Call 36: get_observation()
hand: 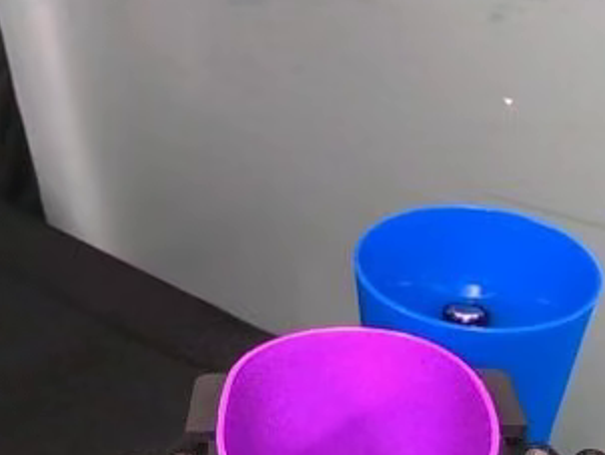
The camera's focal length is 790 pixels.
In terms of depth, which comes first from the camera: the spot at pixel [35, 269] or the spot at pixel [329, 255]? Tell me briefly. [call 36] That would be the spot at pixel [35, 269].
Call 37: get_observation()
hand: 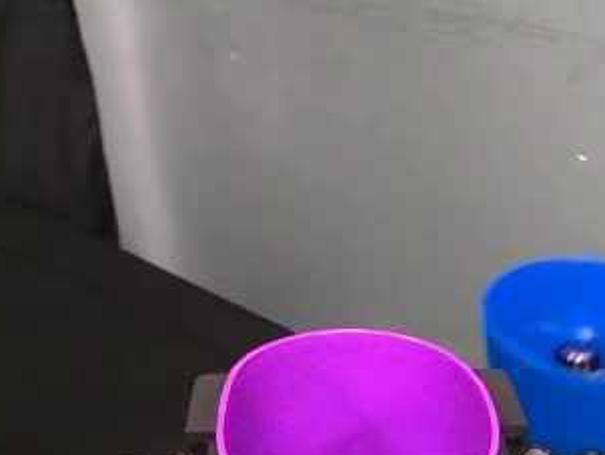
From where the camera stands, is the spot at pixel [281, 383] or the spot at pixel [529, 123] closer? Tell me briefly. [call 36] Going with the spot at pixel [281, 383].
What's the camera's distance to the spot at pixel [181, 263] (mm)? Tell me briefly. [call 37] Approximately 1113 millimetres.
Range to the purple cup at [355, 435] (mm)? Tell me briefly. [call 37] Estimated at 175 millimetres.
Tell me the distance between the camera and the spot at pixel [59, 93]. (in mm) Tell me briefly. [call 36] That's 984 millimetres.
